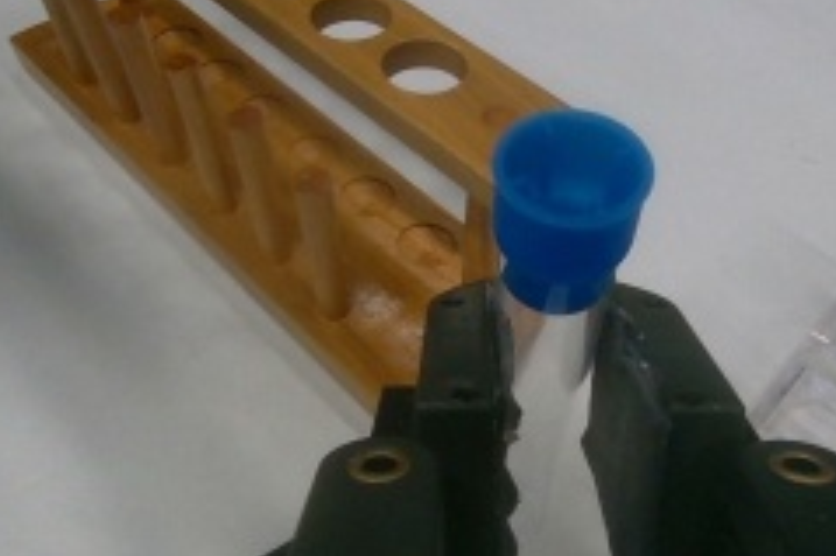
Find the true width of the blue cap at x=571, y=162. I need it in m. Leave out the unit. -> 0.013
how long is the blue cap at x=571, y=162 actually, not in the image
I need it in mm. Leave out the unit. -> 21
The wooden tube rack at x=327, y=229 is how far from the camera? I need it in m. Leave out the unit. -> 0.202
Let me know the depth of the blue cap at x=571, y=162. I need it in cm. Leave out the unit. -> 7.1
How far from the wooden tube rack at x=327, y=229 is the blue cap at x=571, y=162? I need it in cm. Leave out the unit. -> 14.0
